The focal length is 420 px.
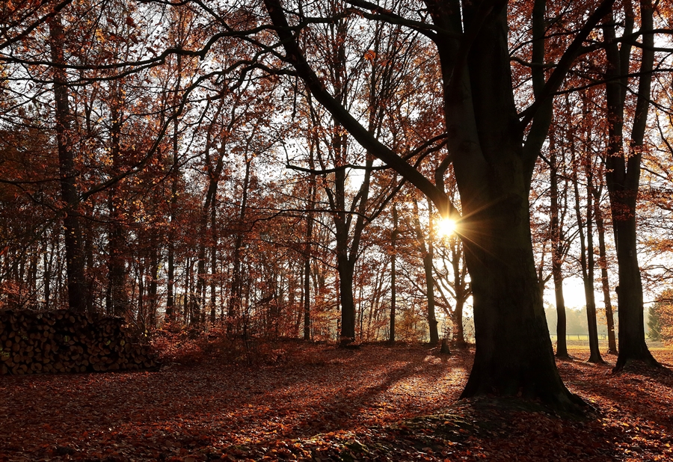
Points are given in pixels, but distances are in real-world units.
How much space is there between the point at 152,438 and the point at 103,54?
5851mm

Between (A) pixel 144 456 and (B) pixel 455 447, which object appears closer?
(A) pixel 144 456

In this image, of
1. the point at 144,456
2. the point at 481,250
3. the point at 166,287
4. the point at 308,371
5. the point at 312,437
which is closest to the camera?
the point at 144,456

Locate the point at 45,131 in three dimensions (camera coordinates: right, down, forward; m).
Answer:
(-8.60, -2.93, 12.41)

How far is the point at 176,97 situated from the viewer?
22.4 ft

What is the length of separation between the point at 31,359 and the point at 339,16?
354 inches

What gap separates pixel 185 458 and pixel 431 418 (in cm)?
268

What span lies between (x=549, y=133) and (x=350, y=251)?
27.1 ft

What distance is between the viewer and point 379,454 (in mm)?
3719

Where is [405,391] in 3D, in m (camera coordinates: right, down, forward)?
(1.33, 3.08, 8.05)

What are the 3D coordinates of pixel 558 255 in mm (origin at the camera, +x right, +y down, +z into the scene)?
(9530, 1041, 17953)

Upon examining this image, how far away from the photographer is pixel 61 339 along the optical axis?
362 inches

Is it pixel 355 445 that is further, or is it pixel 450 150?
pixel 450 150

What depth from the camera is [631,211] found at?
34.1 feet

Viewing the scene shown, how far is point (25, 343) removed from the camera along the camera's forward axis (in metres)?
8.61

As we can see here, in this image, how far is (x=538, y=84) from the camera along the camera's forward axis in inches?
276

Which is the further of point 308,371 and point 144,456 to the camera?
point 308,371

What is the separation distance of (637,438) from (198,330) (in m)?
13.1

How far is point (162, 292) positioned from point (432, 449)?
1601 centimetres

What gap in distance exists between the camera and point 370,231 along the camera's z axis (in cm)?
1830

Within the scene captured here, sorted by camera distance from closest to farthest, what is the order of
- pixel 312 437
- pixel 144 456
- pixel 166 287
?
pixel 144 456 → pixel 312 437 → pixel 166 287

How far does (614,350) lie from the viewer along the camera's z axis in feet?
71.6

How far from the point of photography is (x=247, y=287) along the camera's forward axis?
12.5 metres
